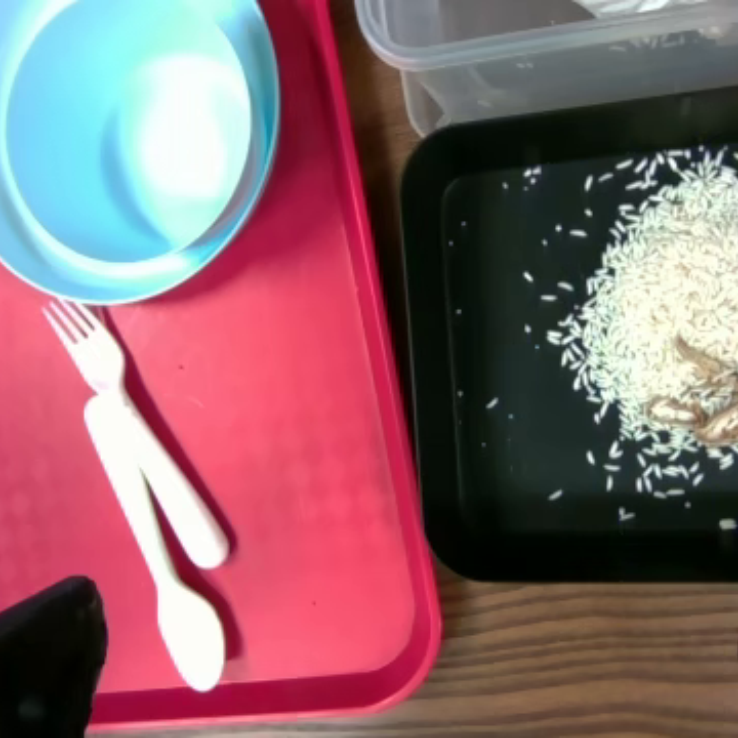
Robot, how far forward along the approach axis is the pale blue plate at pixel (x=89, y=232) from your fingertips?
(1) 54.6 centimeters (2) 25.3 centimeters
(2) 25.3 centimeters
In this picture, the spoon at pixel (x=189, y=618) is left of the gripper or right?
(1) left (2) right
(1) left
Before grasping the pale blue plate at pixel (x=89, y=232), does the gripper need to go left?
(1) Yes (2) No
(1) Yes
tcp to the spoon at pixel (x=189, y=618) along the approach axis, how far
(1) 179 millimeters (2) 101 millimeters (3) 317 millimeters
(1) 179 millimeters
